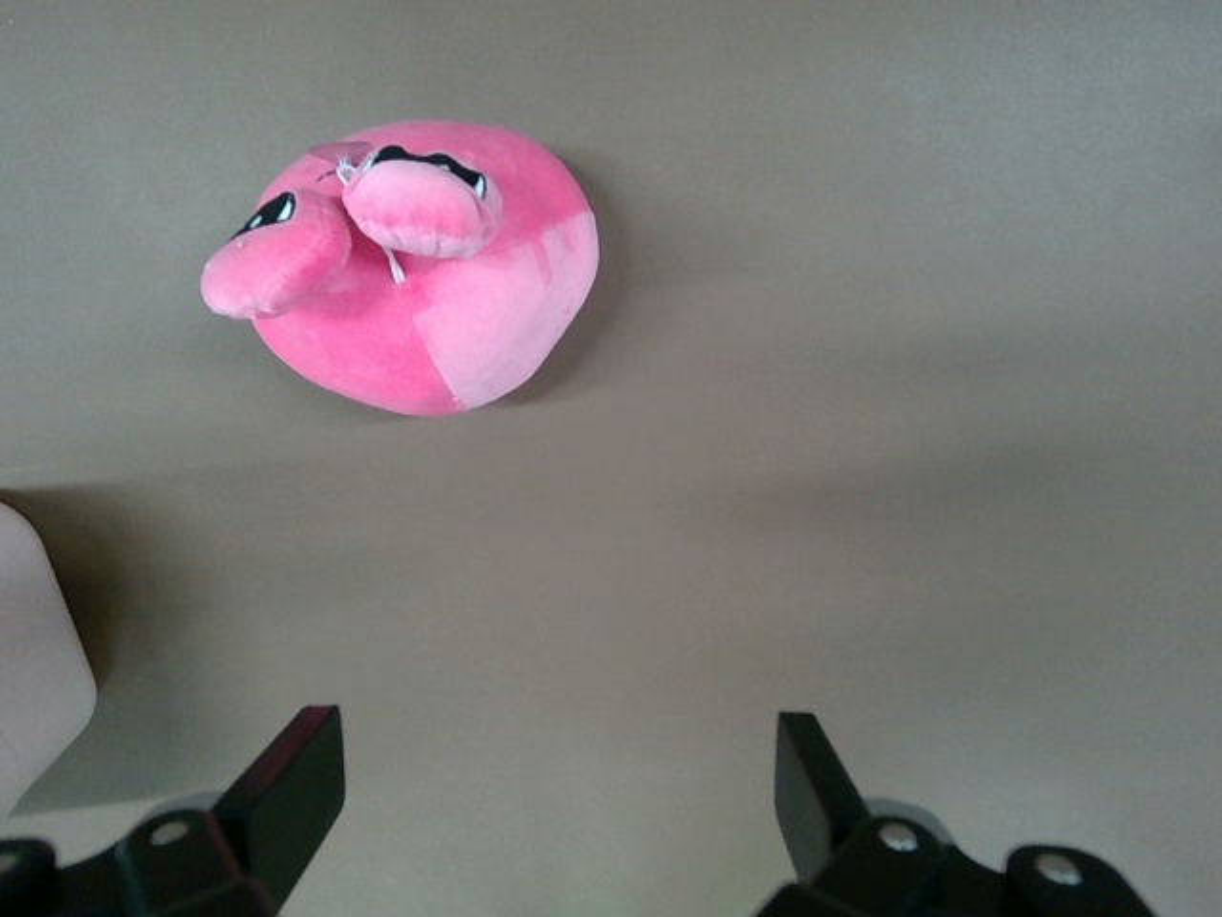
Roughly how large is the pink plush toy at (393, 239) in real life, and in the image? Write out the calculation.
True size ≈ 14.9 cm
Edge pixels: (292, 164), (546, 353)
Size in pixels = √((546 − 292)² + (353 − 164)²) = 317 px
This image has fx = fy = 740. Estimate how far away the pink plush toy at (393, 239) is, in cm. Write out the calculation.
Depth = focal length × true size / size in pixels = 740 × 14.9 / 317 = 34.8 cm
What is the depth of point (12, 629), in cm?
45.1
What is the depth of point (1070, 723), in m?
0.56
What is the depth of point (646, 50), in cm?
42.8
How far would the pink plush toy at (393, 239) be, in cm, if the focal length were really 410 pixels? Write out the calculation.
Depth = focal length × true size / size in pixels = 410 × 14.9 / 317 = 19.3 cm
